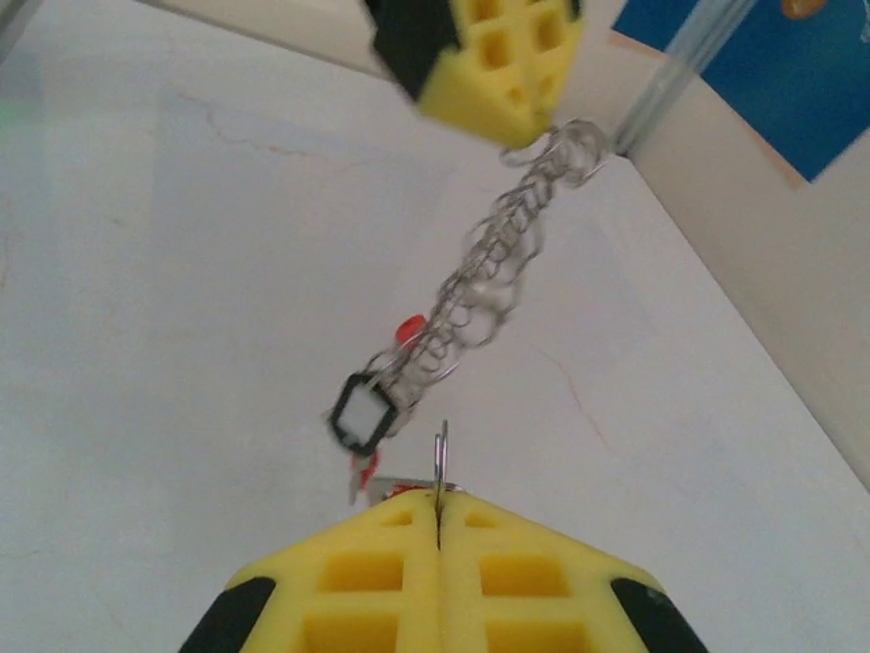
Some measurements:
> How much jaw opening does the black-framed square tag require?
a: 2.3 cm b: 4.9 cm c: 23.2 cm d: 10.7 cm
a
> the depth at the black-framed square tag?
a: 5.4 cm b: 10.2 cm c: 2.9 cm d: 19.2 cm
d
